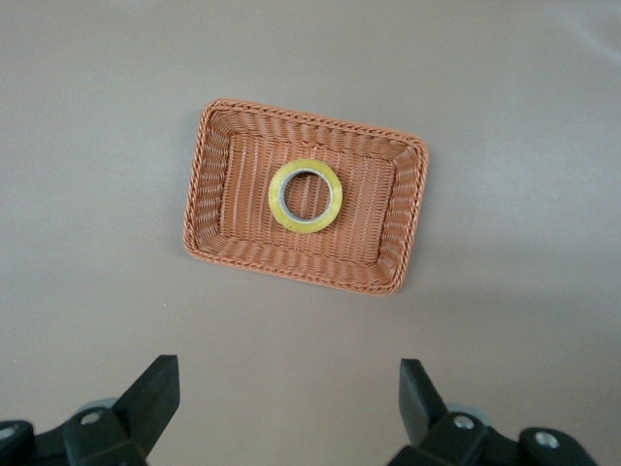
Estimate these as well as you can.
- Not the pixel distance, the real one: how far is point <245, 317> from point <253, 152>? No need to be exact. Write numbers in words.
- two hundred eighty millimetres
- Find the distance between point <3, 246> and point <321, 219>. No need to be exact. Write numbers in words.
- five hundred fifty-seven millimetres
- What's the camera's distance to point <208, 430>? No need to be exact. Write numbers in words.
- six hundred seventy millimetres
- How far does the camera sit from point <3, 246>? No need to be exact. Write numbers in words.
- six hundred forty-nine millimetres
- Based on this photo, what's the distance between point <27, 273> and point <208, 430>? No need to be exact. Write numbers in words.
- four hundred twenty-one millimetres
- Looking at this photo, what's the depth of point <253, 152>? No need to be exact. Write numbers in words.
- six hundred eighteen millimetres
